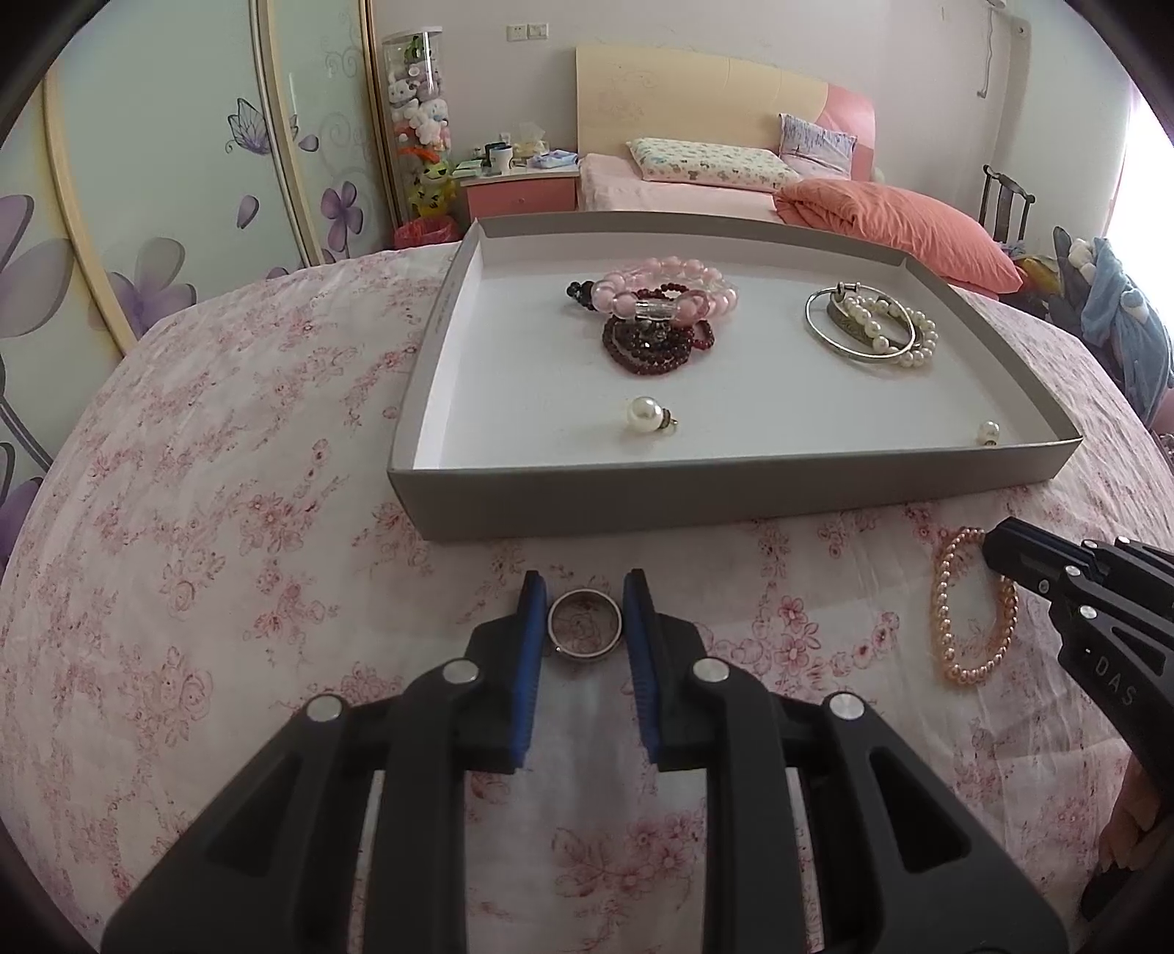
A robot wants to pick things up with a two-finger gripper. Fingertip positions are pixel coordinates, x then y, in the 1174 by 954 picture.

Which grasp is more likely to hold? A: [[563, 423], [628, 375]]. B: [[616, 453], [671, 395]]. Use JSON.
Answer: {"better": "B", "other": "misses"}

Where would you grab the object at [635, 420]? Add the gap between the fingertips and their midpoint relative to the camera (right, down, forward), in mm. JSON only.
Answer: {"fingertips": [[646, 462], [648, 391]], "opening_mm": 38, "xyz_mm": [23, -20, 165]}

